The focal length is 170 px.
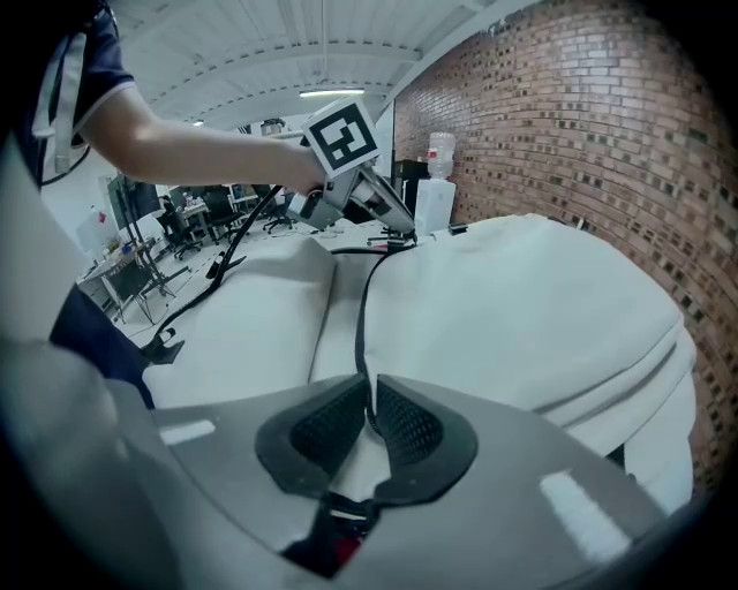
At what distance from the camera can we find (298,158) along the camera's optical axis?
0.153m

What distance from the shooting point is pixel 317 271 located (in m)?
0.219

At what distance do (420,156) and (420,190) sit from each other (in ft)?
3.383

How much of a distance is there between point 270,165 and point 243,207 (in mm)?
4404

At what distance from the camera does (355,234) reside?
8.392 ft

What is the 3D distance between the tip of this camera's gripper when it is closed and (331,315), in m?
0.094

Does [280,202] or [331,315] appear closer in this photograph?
[331,315]

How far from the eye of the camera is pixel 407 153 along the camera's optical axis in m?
2.430

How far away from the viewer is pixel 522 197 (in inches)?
35.76

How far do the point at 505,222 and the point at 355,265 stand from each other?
0.247m

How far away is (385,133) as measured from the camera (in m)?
1.714

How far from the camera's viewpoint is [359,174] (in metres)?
0.180

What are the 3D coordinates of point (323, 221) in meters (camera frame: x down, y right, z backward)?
(-0.098, -0.071, -0.233)

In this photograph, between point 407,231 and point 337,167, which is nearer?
point 337,167

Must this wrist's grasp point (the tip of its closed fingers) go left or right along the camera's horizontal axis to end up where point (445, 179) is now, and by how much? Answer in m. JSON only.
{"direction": "right", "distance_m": 0.715}

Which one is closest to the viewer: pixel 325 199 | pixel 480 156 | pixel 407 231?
pixel 325 199

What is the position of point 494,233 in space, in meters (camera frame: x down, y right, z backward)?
(-0.081, 0.170, -0.212)

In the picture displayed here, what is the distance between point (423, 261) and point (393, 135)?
2102mm

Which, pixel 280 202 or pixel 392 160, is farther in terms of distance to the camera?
pixel 280 202

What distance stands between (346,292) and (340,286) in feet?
0.047

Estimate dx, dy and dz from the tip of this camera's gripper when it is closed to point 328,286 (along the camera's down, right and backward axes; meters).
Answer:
(-0.058, -0.050, -0.109)

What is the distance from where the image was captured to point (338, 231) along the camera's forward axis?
267.8cm

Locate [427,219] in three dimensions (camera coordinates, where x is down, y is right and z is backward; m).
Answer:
(-0.708, 0.533, -1.625)

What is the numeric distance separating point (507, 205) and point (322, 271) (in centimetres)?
149.9

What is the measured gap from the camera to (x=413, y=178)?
71.53 inches

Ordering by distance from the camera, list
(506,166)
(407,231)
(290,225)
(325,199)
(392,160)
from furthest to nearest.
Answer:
(290,225) → (392,160) → (506,166) → (407,231) → (325,199)
